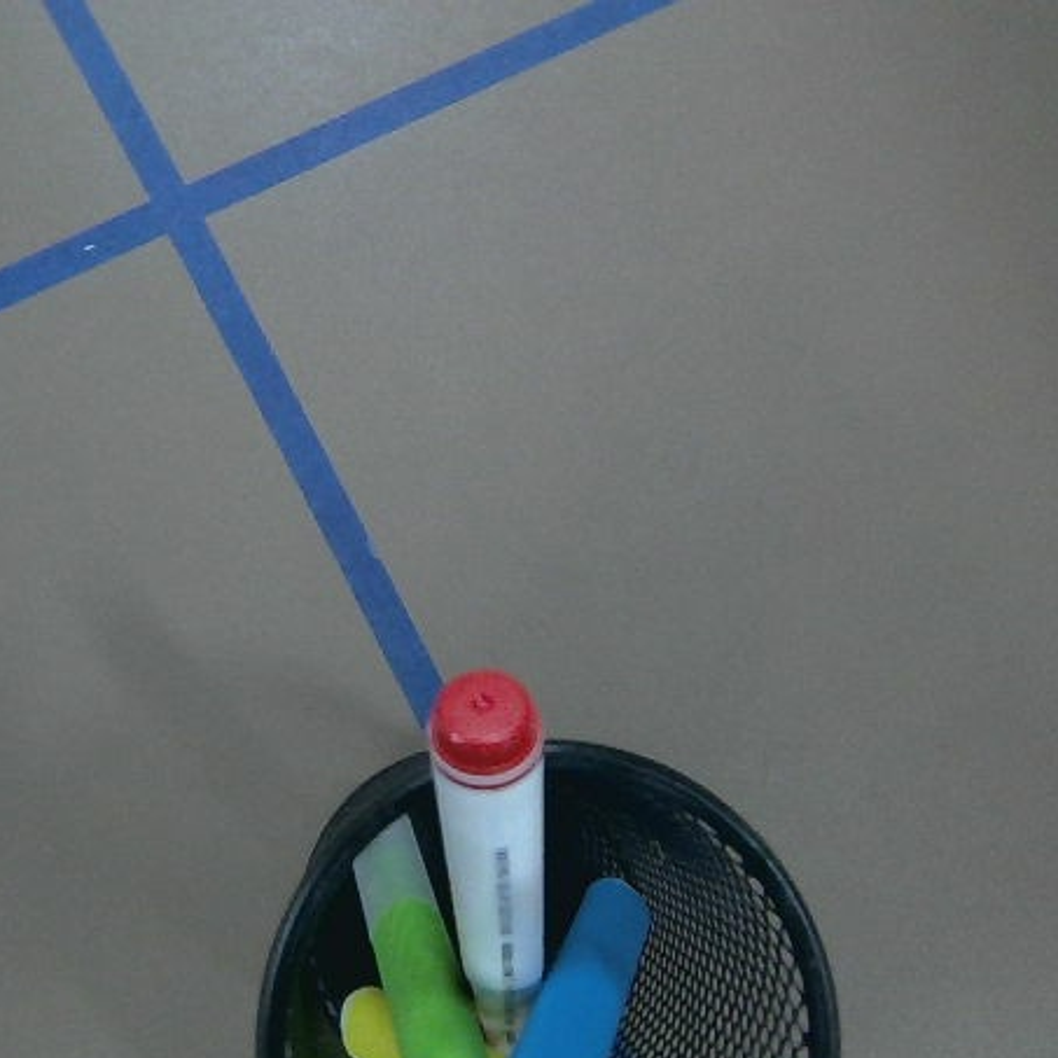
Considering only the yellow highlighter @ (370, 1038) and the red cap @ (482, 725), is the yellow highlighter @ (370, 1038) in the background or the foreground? the background
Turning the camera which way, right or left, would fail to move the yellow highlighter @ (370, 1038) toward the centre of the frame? right
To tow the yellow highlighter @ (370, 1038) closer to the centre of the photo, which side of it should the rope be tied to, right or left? right
